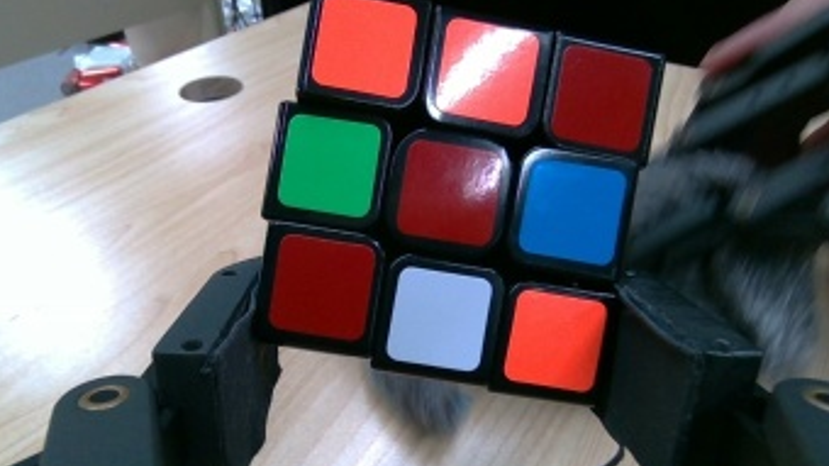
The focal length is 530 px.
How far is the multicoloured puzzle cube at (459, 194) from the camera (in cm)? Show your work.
True size ≈ 5.6 cm
Endpoints: (270, 160), (626, 224)
Size in pixels = √((626 − 270)² + (224 − 160)²) = 362 px
Distance = focal length × true size / size in pixels = 530 × 5.6 / 362 = 8.2 cm
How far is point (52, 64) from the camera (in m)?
2.077
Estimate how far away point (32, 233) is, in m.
0.281
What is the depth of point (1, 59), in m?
1.331
